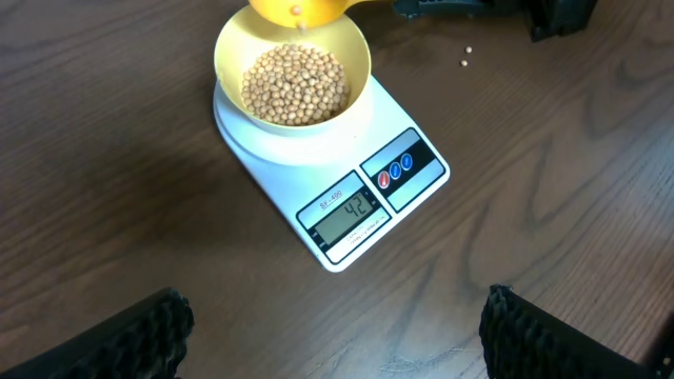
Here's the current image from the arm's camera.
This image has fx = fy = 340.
From where the camera is, is the scale located at column 337, row 200 the more distant one compared to the spot at column 309, row 19?
Yes.
Tell me the distance from the camera to the spot at column 164, row 92. A rough figure will do. Spell it out.
Thirty-three centimetres.
Can you tell how far the spot at column 367, row 274 is from the camera? A rough figure will do. Spell it out.
Thirty centimetres.
How far off is the spot at column 26, row 184 from the scale located at column 337, row 200? A rough figure will do. Spell it out.
Twenty-seven centimetres.
Distance, the spot at column 367, row 274 to the spot at column 309, row 19? A rough figure will do. Spell it out.
Twenty-one centimetres.
